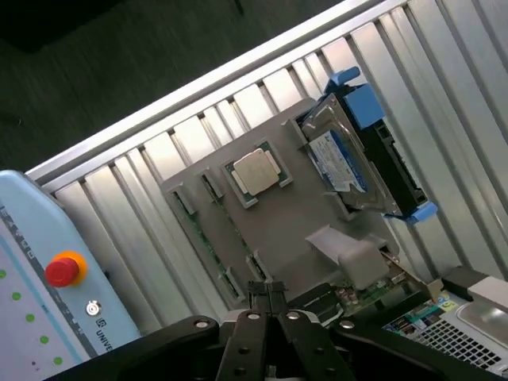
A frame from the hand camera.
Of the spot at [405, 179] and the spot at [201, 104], the spot at [201, 104] is lower.
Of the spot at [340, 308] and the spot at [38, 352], the spot at [340, 308] is higher.
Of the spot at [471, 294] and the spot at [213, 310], the spot at [471, 294] is higher.
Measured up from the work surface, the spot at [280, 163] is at 2.0 centimeters.
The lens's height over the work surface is 37.3 centimeters.
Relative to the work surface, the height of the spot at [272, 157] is 1.6 centimeters.
